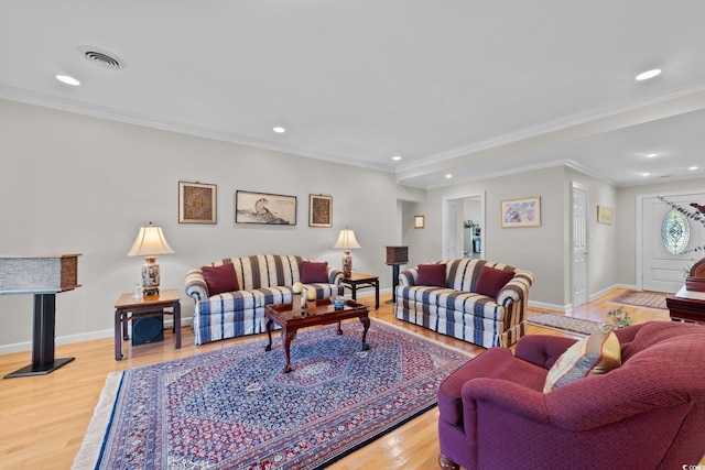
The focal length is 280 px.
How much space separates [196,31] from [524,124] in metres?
3.64

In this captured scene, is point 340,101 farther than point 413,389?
Yes

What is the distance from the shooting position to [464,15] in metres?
1.88

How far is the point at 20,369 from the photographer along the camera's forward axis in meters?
2.52

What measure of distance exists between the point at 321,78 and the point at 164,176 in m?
2.43

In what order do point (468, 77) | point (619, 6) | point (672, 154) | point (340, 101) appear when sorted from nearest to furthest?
point (619, 6) < point (468, 77) < point (340, 101) < point (672, 154)

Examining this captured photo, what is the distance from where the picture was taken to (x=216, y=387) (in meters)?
2.20

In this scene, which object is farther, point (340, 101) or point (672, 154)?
point (672, 154)

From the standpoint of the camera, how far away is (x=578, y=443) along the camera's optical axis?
0.95 meters

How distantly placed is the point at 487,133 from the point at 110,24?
4.02 meters

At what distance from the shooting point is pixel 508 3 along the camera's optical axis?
1.77 meters

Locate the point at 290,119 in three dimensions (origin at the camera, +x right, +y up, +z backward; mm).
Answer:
(-767, 1426, -3506)

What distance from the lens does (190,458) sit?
151 centimetres

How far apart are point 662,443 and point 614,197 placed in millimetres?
7550

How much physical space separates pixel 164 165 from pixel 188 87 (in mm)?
1286

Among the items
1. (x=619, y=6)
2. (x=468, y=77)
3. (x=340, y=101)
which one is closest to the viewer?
(x=619, y=6)

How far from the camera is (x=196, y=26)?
1984 mm

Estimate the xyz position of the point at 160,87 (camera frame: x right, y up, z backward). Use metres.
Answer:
(-1.87, 1.44, -2.77)

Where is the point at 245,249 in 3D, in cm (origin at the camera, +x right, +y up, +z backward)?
(-159, -21, -422)

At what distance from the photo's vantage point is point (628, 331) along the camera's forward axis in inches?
56.6

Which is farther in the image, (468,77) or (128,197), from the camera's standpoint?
(128,197)

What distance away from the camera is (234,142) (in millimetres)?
4094

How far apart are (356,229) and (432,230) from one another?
7.05 ft
